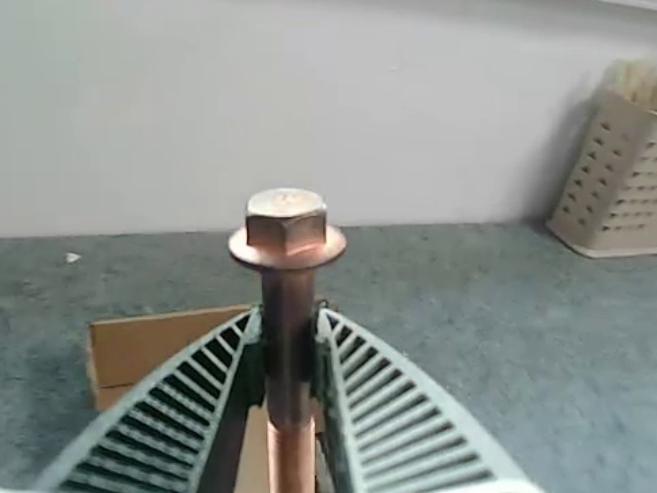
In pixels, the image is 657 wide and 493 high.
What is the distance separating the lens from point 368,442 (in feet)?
0.291

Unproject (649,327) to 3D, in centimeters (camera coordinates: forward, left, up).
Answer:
(56.8, -28.6, -7.3)

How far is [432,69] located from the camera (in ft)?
1.765

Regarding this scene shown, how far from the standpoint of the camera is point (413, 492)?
0.261 feet

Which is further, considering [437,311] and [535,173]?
[535,173]

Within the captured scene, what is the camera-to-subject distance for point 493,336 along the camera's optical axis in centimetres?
50.5

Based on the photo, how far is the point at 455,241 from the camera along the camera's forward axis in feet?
2.049

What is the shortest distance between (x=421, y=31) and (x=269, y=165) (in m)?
0.168

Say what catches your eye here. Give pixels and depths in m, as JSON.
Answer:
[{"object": "copper bolt", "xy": [287, 238], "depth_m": 0.113}]

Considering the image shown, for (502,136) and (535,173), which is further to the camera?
(535,173)

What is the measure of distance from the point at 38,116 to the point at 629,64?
21.23 inches

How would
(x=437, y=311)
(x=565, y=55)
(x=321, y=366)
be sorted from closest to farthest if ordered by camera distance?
(x=321, y=366) → (x=437, y=311) → (x=565, y=55)

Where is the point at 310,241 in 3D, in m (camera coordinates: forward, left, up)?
(0.115, 0.003, 0.001)

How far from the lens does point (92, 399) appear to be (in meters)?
0.359

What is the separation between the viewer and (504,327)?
0.517 meters

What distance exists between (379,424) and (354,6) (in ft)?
1.442

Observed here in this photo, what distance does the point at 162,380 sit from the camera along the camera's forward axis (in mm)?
107

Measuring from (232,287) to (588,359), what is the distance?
0.291m
